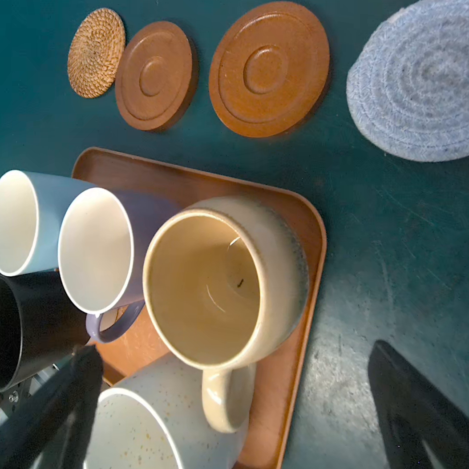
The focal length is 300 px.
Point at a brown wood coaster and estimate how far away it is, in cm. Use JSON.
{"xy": [271, 57], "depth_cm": 25.8}
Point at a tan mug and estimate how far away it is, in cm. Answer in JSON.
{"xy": [224, 268], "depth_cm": 25.3}
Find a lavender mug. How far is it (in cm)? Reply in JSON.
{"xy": [114, 220], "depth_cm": 26.6}
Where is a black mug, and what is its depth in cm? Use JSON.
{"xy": [28, 324], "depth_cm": 23.7}
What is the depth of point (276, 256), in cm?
16.7
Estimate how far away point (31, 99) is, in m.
0.449
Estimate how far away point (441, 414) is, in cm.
6.3
